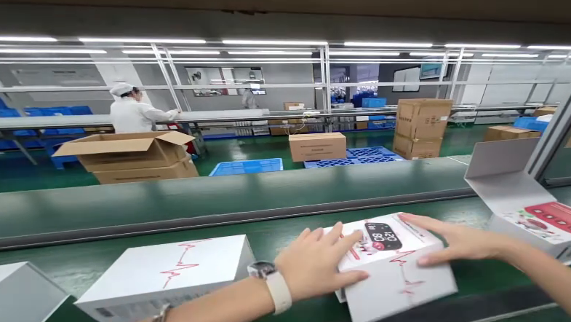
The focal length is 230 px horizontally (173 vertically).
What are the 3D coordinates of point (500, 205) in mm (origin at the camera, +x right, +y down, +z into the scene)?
(394, 105, 334)

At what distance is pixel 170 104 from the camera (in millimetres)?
4136

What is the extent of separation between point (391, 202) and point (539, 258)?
1.391 ft

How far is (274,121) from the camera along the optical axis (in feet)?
14.17

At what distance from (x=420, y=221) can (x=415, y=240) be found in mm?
40

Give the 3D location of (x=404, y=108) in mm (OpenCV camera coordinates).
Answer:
(1359, -808, 2472)

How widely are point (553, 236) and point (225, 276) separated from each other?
1.571 feet

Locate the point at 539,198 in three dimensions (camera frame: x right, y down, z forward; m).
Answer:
(0.495, 0.094, 0.338)

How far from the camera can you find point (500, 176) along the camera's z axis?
382 millimetres

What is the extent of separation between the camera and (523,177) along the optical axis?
0.38m

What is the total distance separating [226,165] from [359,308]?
1471 millimetres

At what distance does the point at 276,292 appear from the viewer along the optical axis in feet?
0.65

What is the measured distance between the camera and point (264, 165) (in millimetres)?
1570

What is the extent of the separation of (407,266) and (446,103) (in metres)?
2.78

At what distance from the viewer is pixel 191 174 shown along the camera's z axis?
2531mm

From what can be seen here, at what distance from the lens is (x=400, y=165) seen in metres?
2.67

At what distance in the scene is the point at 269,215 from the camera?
1.930 ft
